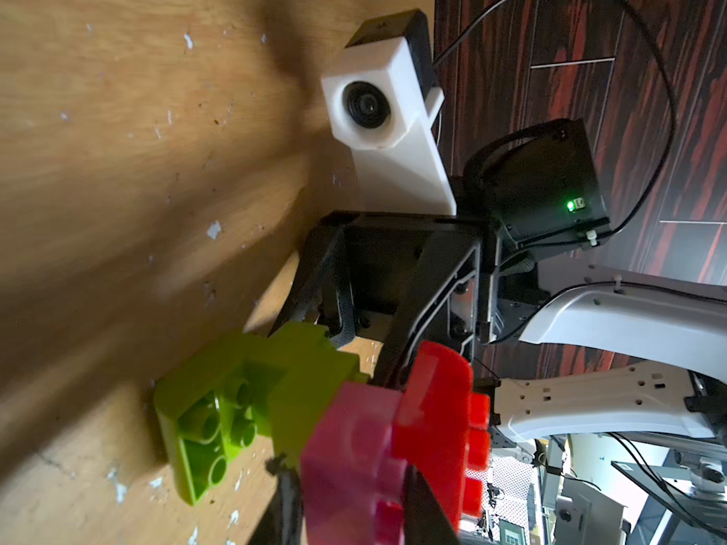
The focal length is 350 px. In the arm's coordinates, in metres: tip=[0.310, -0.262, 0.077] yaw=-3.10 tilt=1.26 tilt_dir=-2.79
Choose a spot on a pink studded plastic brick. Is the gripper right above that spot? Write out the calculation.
Pink studded plastic brick: at (335, 507)
Where the gripper would land: (196, 450)
Gap right in the picture ≈ 0.006 m
Gap up in the picture ≈ -0.011 m
Picture right, in the arm's axes = (cos(yaw), sin(yaw)) = (cos(-3.10), sin(-3.10)) = (-0.999, -0.042)
Picture up, in the arm's axes = (-sin(yaw), cos(yaw)) = (0.042, -0.999)
Move = gap right * picture right + gap up * picture up = 0.006 * (-0.999, -0.042) + (-0.011) * (0.042, -0.999) = (-0.006, 0.011) m
Goal = tip + move = (0.310, -0.262) + (-0.006, 0.011) = (0.304, -0.251) m
Length of the move = sqrt((-0.006)^2 + 0.011^2) = 0.013 m
Lined up (within 0.02 m)? 0.013 < 0.02, so yes
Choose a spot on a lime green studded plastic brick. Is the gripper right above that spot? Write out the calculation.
Lime green studded plastic brick: at (258, 385)
Where the gripper would land: (196, 450)
Gap right in the picture ≈ 0.024 m
Gap up in the picture ≈ 0.012 m
Picture right, in the arm's axes = (cos(yaw), sin(yaw)) = (cos(-3.10), sin(-3.10)) = (-0.999, -0.042)
Picture up, in the arm's axes = (-sin(yaw), cos(yaw)) = (0.042, -0.999)
Move = gap right * picture right + gap up * picture up = 0.024 * (-0.999, -0.042) + 0.012 * (0.042, -0.999) = (-0.023, -0.013) m
Goal = tip + move = (0.310, -0.262) + (-0.023, -0.013) = (0.287, -0.275) m
Length of the move = sqrt((-0.023)^2 + (-0.013)^2) = 0.026 m
Lined up (within 0.02 m)? 0.026 >= 0.02, so no
